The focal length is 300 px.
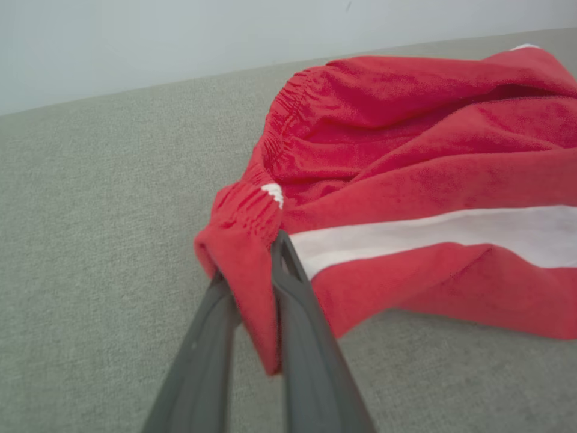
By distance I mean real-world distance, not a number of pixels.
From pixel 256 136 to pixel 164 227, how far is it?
0.096m

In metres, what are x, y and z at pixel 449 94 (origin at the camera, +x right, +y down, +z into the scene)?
(0.083, -0.063, 0.158)

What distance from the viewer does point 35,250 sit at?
0.154m

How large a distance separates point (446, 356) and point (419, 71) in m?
0.138

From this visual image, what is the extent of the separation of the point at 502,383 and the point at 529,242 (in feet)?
0.208

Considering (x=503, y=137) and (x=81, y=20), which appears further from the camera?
(x=81, y=20)

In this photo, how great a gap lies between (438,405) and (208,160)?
0.180 m

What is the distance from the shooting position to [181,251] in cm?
15.6

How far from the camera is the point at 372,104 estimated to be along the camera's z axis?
0.533ft

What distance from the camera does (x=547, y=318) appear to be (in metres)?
0.140

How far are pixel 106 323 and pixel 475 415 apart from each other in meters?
0.168

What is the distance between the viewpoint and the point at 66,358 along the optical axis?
123 mm

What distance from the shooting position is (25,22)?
1.002 feet

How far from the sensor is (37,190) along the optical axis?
0.183 meters

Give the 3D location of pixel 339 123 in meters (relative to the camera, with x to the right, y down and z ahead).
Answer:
(0.029, -0.053, 0.170)

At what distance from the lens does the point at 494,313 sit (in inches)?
5.50

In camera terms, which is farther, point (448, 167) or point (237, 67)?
point (237, 67)

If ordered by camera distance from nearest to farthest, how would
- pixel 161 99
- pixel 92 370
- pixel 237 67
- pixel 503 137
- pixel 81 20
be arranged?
pixel 92 370, pixel 503 137, pixel 161 99, pixel 81 20, pixel 237 67

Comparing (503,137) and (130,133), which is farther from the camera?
(130,133)

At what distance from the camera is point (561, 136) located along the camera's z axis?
0.505 feet

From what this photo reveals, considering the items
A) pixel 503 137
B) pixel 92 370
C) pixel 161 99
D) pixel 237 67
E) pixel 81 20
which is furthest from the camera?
pixel 237 67

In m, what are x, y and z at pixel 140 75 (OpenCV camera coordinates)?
(-0.220, -0.211, 0.403)

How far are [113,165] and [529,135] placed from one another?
9.81 inches
